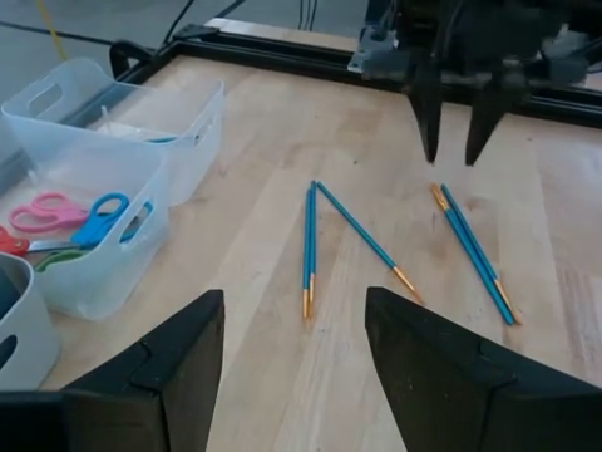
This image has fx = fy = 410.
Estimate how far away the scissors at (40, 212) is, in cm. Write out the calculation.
Real span ≈ 7.0 cm
Edges: (8, 217), (82, 207)
Span in the image = √((82 - 8)² + (217 - 207)²) = 75 px
Depth = focal length · real span / span in the image = 410 · 7.0 / 75 = 38.3 cm
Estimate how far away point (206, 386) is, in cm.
8.4
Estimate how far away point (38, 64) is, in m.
2.587
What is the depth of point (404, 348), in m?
0.083
